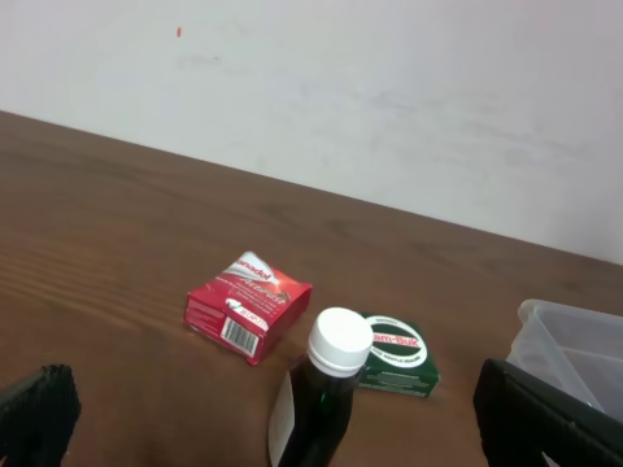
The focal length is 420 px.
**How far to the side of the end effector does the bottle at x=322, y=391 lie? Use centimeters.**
Right 2.8 centimetres

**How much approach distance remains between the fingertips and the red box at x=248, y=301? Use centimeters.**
19.7 centimetres

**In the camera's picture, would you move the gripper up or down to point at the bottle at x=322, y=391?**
Down

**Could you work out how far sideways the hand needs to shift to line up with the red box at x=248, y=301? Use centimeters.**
Left 1.4 centimetres

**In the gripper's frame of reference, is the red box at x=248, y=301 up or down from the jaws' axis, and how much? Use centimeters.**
Down 11.6 centimetres

